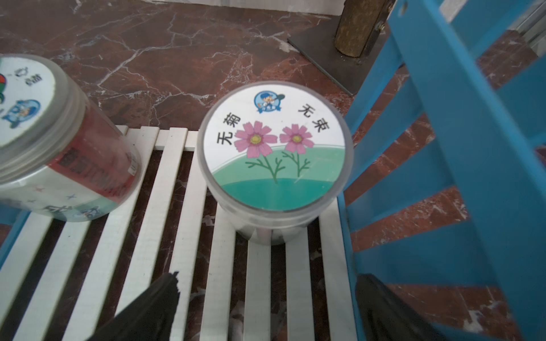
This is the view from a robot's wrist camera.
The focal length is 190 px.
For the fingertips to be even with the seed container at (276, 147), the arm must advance 3.3 cm.
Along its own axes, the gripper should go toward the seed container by 0.4 cm to the right and 5.3 cm up.
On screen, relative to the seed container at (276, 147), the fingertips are lower.
